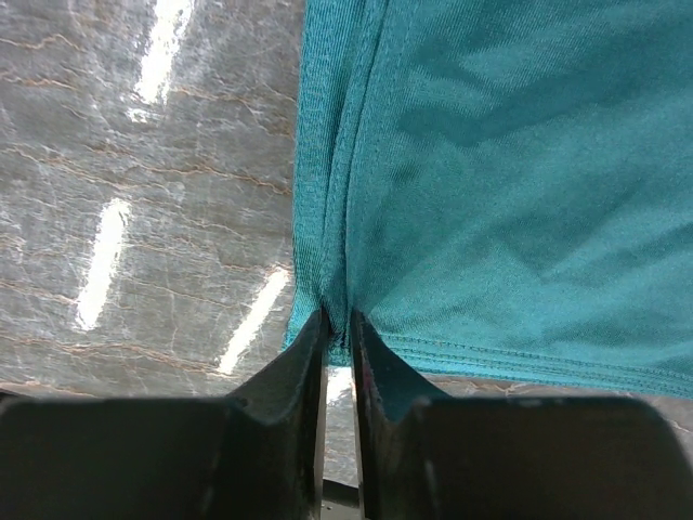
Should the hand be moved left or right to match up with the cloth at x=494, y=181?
right
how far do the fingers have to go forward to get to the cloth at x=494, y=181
approximately 0.7 in
